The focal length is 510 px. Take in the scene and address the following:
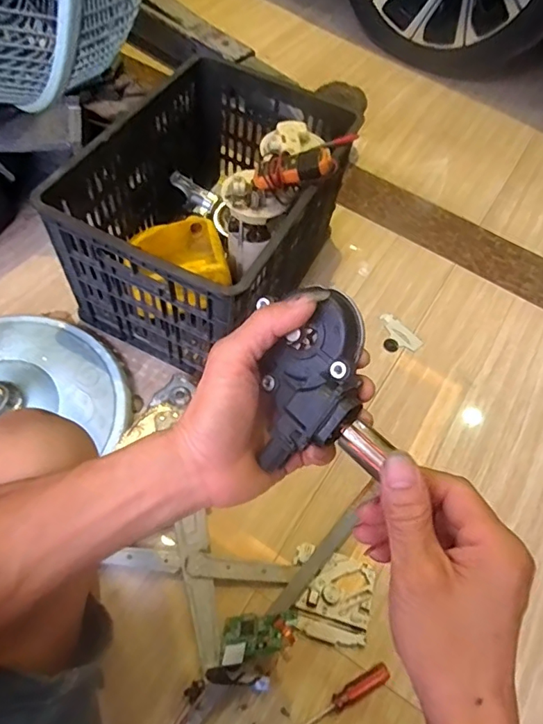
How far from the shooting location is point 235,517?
76.1 centimetres

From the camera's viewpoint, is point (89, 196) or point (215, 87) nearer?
point (89, 196)

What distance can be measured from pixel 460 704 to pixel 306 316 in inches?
8.04

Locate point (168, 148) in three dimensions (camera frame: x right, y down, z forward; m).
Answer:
(-0.192, -0.397, 0.939)

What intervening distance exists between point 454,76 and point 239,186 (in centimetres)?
99.5

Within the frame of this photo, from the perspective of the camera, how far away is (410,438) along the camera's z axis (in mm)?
854

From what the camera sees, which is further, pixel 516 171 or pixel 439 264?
pixel 516 171

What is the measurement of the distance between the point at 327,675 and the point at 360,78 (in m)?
1.41

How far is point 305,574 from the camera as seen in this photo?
70.9 centimetres

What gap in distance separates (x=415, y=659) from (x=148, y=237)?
2.700 ft

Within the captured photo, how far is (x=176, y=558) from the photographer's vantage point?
0.70m

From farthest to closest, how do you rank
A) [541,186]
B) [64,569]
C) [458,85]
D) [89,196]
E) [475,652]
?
[458,85], [541,186], [89,196], [64,569], [475,652]

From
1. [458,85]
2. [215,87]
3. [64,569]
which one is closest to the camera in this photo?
[64,569]

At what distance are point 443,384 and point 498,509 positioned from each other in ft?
0.77

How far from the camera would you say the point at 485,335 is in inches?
38.39

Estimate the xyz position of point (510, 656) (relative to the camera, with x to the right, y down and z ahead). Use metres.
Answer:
(0.116, 0.144, 0.246)

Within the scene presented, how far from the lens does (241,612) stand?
68.0 cm

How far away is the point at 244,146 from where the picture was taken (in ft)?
3.36

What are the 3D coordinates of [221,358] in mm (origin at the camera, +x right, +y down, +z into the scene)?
(-29, -2, 292)

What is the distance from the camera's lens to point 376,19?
1.44m

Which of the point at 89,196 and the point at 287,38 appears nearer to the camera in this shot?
the point at 89,196

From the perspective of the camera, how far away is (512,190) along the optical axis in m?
1.19

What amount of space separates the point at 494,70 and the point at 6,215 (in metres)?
1.29
